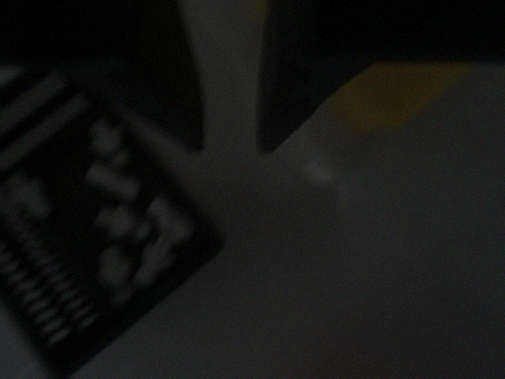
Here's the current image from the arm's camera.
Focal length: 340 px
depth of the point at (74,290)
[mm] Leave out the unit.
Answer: 222
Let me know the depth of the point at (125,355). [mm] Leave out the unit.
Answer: 228
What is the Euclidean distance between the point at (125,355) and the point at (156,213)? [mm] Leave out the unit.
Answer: 97
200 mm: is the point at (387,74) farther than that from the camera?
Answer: Yes
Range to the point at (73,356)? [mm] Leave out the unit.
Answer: 182
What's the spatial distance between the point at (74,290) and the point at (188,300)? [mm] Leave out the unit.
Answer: 74
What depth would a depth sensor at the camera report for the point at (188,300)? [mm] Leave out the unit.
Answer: 231
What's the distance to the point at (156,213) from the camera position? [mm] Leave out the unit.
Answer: 228
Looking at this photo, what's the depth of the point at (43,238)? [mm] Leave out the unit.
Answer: 232
